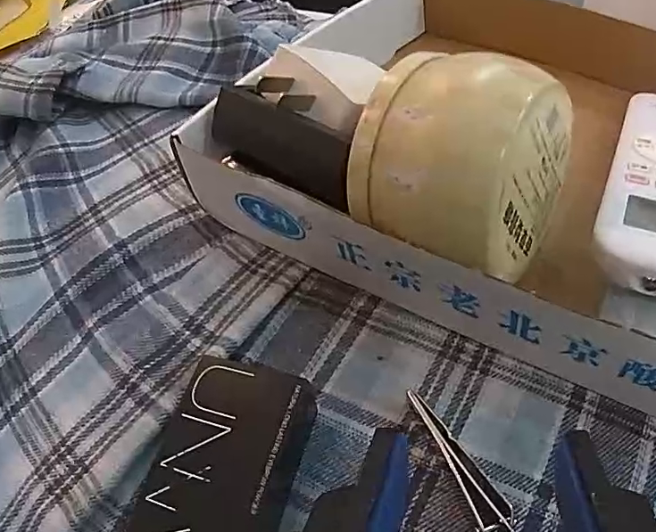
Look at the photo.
Operator: Depth reading at the spot at x=333, y=401?
(A) 6.2 inches
(B) 4.2 inches
Robot: A
Operator: Which of the spot at x=107, y=362 or the spot at x=125, y=1 is the shorter distance from the camera?
(A) the spot at x=125, y=1
(B) the spot at x=107, y=362
Robot: B
Operator: Compute the depth difference, the spot at x=356, y=267 minus the spot at x=636, y=222.
(A) 2.6 inches
(B) 1.4 inches
Robot: B
Operator: How far does the spot at x=253, y=331 lie from the point of view of this shot?
(A) 3.8 inches
(B) 13.2 inches
(C) 2.0 inches
(D) 7.1 inches
Robot: D
Operator: Give me the depth of the spot at x=270, y=243.
(A) 7.9 inches
(B) 2.0 inches
(C) 3.2 inches
(D) 5.0 inches
Robot: A
